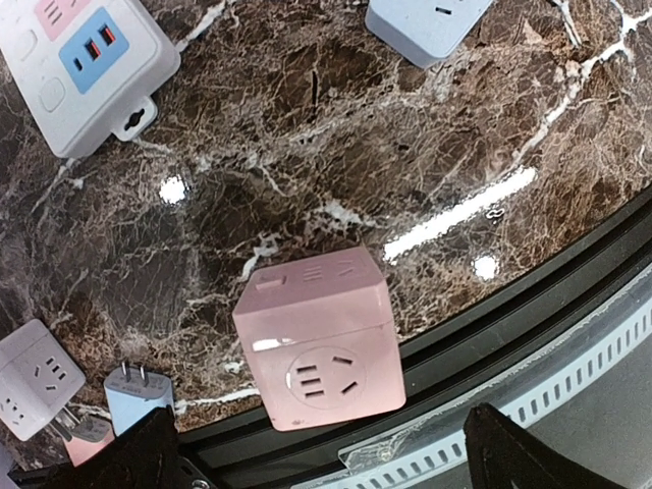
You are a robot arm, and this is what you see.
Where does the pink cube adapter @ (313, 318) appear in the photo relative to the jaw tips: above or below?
above
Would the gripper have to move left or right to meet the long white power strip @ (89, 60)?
left
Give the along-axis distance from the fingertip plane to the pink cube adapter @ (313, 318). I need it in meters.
0.040
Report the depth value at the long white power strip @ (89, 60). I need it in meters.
0.125
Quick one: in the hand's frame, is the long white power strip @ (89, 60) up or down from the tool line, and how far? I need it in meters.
0.116 up
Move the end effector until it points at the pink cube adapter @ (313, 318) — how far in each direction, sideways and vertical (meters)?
0.004 to the left / 0.013 up
